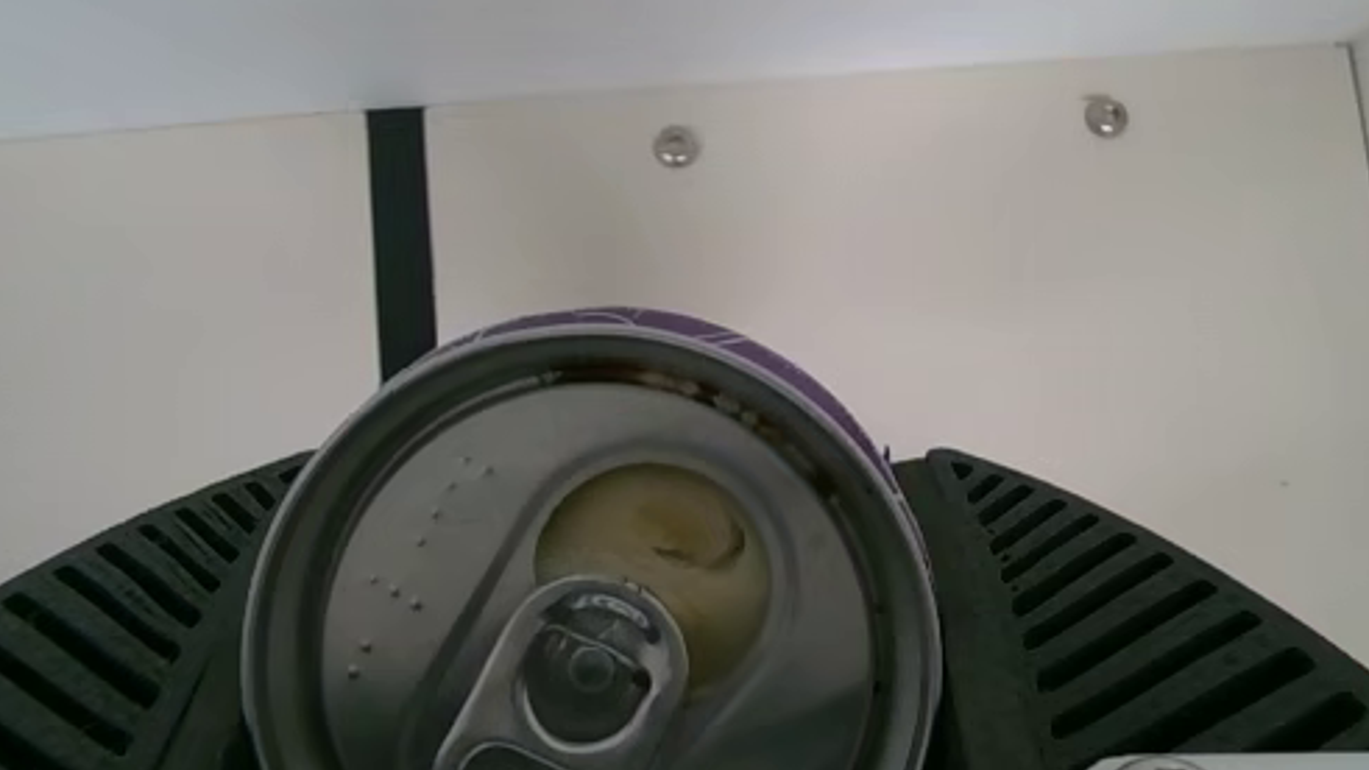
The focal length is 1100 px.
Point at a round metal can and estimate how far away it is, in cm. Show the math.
Position in the image: (589, 670)
Opposite edges: (259, 758), (927, 568)
Size in pixels = sqrt((927 - 259)^2 + (758 - 568)^2) = 694 px
Physical size ≈ 5.2 cm
Distance = focal length * physical size / size in pixels = 1100 * 5.2 / 694 = 8.2 cm
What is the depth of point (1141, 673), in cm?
8.1
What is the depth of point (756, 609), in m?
0.085
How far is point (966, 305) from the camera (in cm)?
34.2
